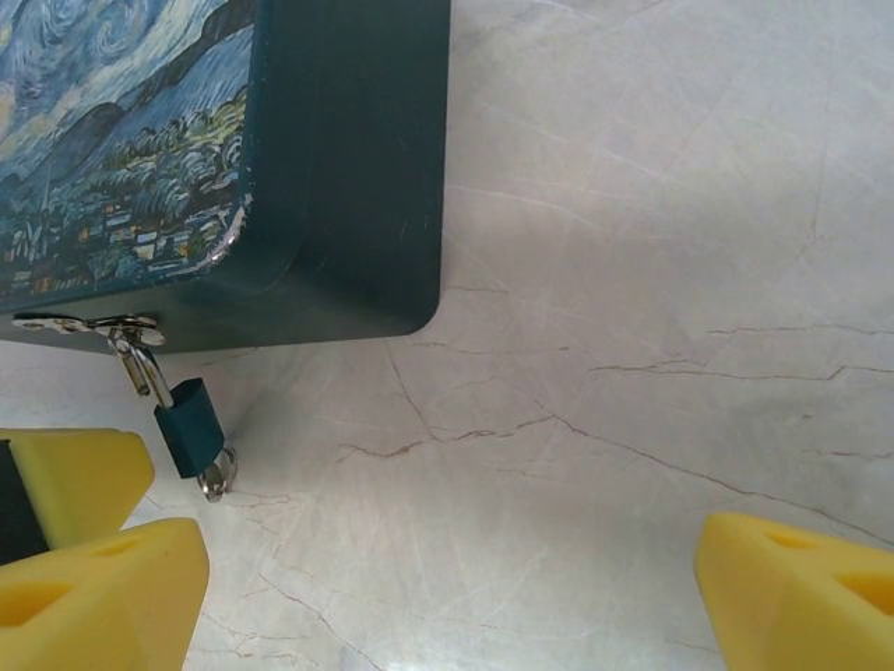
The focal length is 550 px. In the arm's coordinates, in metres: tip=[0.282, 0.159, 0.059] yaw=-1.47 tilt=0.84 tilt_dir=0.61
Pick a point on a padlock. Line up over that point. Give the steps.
Padlock: at (185, 424)
Spot straight below the gripper: (545, 521)
Error right in the image ~ -0.105 m
Error up in the image ~ 0.027 m
Image right, in the arm's axes = (cos(yaw), sin(yaw)) = (cos(-1.47), sin(-1.47)) = (0.101, -0.995)
Image up, in the arm's axes = (-sin(yaw), cos(yaw)) = (0.995, 0.101)
Move = error right * image right + error up * image up = -0.105 * (0.101, -0.995) + 0.027 * (0.995, 0.101) = (0.016, 0.107) m
Target = tip + move = (0.282, 0.159) + (0.016, 0.107) = (0.298, 0.266) m
Distance to move = sqrt(0.016**2 + 0.107**2) = 0.108 m
Lined up before moving (within 0.02 m)? 0.108 >= 0.02, so no
